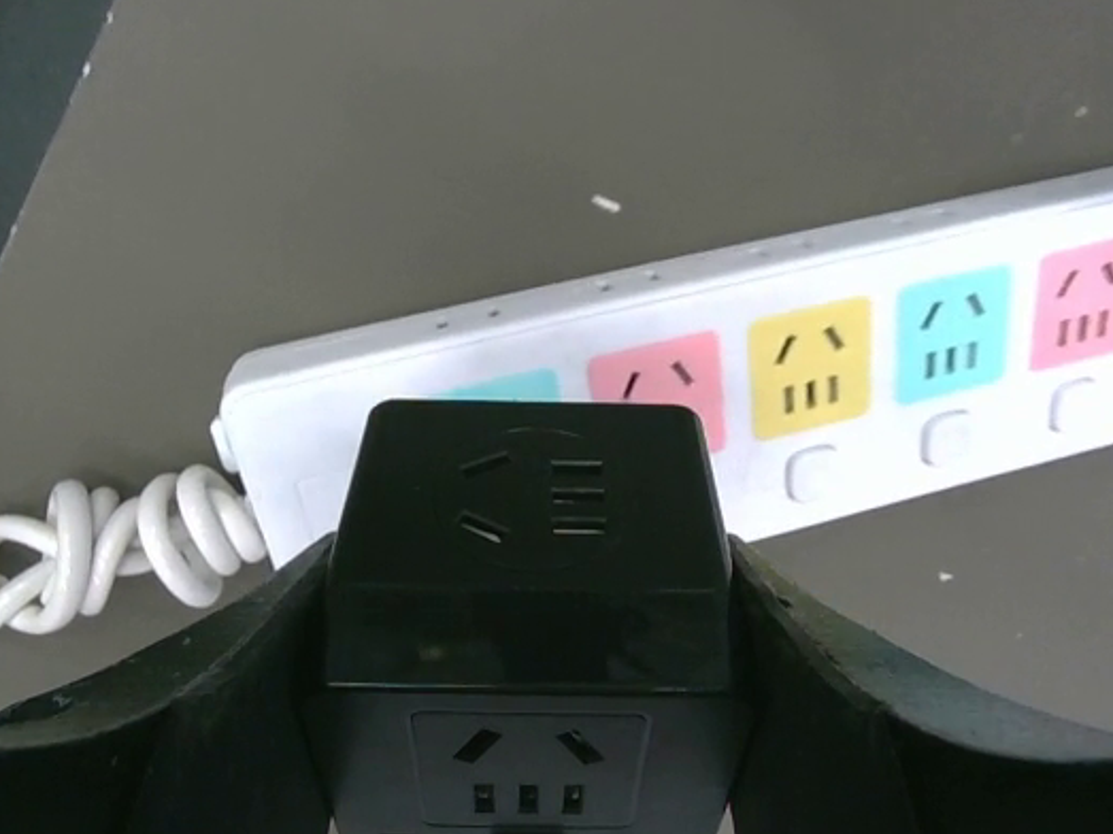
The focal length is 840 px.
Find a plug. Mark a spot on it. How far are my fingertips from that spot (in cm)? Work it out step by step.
Where the fingertips would meet: at (534, 560), depth ≈ 14.9 cm
Plug: at (528, 722), depth ≈ 11.0 cm
Forward = object depth - fingertip depth = 11.0 - 14.9 = -3.9 cm
Right of the fingertips ≈ 0.0 cm
Down from the fingertips ≈ 1.6 cm
Distance = √(forward² + right² + down²) = √((-3.9)² + 0.0² + 1.6²) = 4.2 cm
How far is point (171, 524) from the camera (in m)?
0.204
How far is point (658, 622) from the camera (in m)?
0.114
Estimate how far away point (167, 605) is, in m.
0.235
